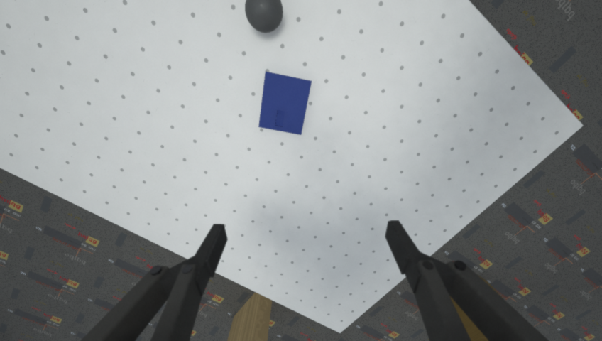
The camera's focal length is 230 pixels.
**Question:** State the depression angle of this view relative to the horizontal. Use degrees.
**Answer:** 68

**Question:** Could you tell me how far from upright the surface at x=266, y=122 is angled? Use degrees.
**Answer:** 90

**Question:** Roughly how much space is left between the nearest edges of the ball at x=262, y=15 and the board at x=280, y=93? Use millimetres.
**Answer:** 42

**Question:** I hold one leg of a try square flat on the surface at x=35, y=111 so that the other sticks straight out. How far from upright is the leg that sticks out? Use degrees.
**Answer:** 0

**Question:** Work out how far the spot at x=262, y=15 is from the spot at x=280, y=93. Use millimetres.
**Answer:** 87

